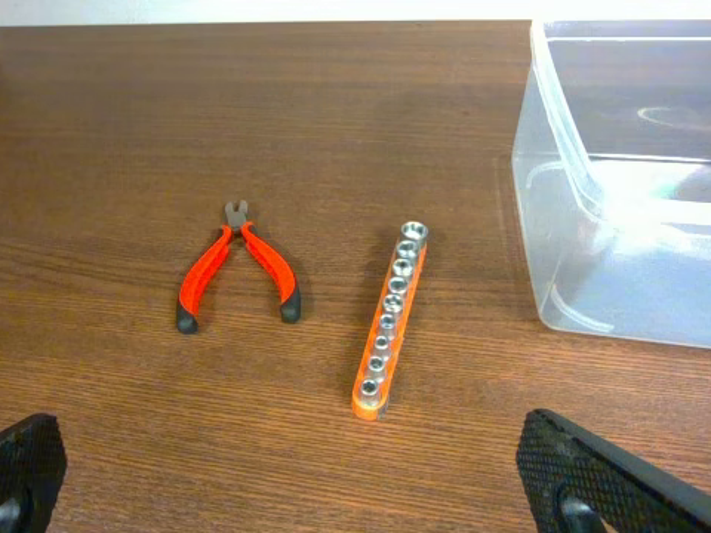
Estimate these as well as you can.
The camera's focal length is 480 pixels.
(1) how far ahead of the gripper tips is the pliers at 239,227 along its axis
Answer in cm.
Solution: About 23.0 cm.
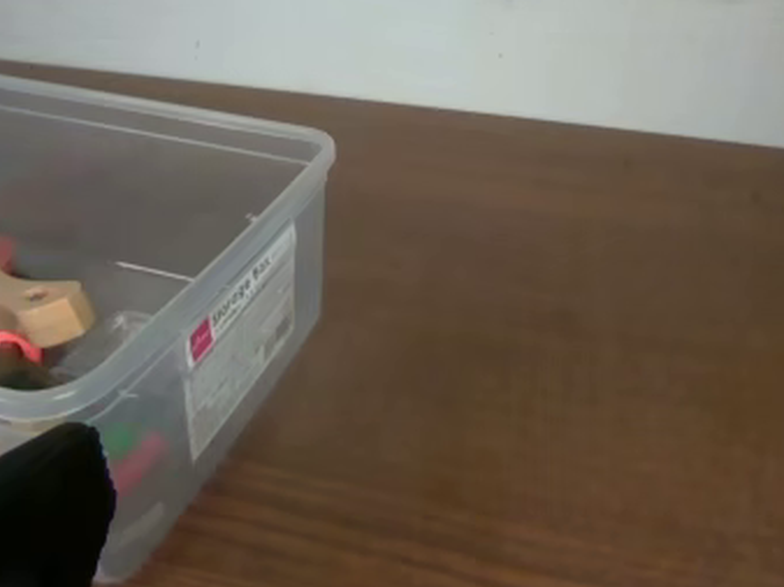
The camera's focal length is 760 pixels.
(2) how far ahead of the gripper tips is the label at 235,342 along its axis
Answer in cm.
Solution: About 16.5 cm.
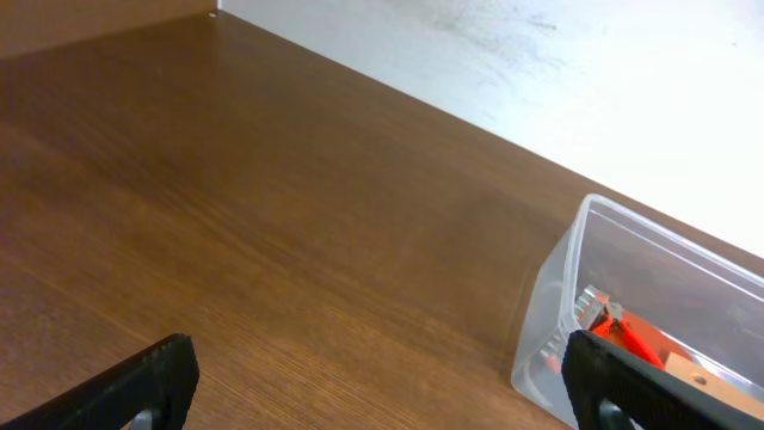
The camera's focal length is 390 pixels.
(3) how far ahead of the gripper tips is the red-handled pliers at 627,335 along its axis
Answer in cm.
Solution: About 20.5 cm.
